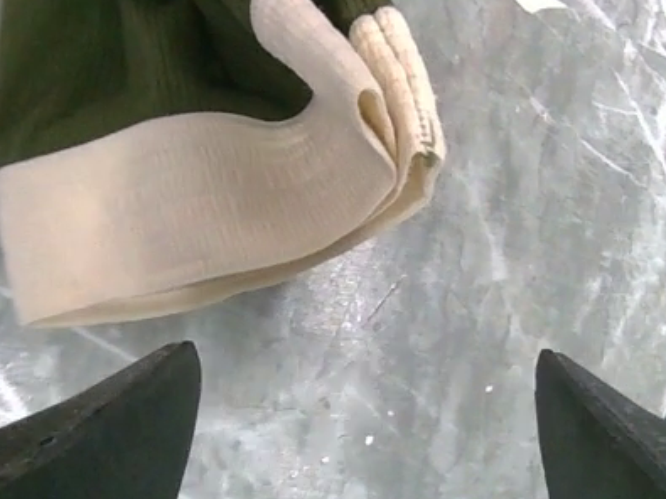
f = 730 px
Is the point at <456, 134> in excess of 6 in from the lens? Answer yes or no.
Answer:
Yes
Is the point at <402, 27> in excess of 2 in from the lens? Answer yes or no.
Answer:
Yes
Is the point at <238, 80> in excess of 4 in from the lens? Answer yes or no.
Answer:
Yes
Is the point at <31, 91> in excess of 10 in from the lens? Answer yes or no.
Answer:
No
Is the point at <260, 241> in excess of 10 in from the lens? Answer yes or no.
Answer:
No
Is the point at <489, 90> in excess of 20 in from the lens? Answer yes or no.
Answer:
No
